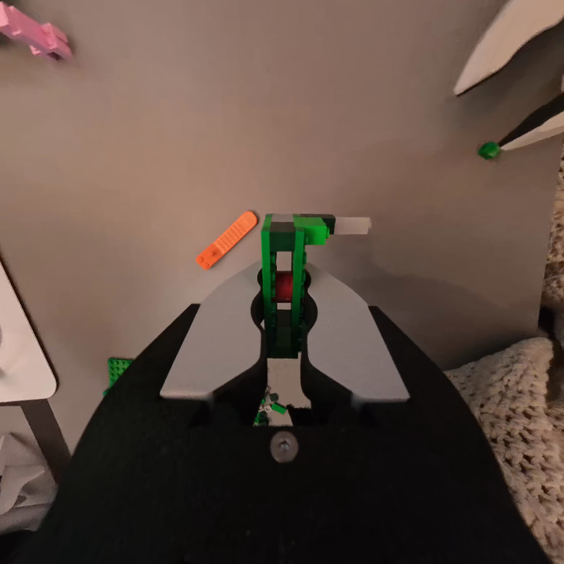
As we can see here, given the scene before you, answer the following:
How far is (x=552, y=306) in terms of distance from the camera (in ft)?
0.721

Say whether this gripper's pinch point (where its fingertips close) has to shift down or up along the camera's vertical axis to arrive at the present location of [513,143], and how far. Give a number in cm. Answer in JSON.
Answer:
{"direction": "up", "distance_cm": 8.1}

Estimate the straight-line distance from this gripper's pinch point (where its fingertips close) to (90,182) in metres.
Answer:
0.228

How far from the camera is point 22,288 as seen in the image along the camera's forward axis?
0.275 meters

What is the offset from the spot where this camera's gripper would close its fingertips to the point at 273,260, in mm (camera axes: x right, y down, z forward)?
(-4, 0, -47)

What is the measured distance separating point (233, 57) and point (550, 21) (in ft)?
0.638

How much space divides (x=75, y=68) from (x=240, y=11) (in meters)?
0.153

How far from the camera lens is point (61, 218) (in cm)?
24.6

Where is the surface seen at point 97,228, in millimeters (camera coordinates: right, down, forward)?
(-191, -55, 245)

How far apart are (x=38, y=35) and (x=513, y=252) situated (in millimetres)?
428

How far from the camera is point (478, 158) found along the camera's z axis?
190 millimetres

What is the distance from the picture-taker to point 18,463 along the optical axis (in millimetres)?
338

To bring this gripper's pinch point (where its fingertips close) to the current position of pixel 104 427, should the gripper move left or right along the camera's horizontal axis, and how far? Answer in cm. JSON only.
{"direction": "left", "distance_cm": 4.3}

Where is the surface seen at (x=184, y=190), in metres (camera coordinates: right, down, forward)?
(-0.093, -0.087, 0.225)

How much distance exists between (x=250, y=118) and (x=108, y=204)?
16.3cm

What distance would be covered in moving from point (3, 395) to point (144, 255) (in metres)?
0.301

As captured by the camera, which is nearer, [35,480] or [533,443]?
[533,443]

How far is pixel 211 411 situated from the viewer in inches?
2.46

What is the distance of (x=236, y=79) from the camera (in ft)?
0.642

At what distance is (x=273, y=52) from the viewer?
188mm

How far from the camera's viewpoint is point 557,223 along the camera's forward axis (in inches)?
8.28

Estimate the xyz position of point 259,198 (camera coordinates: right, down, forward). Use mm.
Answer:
(-21, -77, 219)

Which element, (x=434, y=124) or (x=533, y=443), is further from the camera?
(x=434, y=124)

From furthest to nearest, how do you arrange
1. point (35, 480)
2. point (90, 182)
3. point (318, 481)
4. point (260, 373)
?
point (35, 480) > point (90, 182) > point (260, 373) > point (318, 481)

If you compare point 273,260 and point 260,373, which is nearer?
point 260,373

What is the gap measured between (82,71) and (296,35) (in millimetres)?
188

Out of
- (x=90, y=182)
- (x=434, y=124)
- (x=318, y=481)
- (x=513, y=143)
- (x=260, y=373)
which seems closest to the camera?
(x=318, y=481)
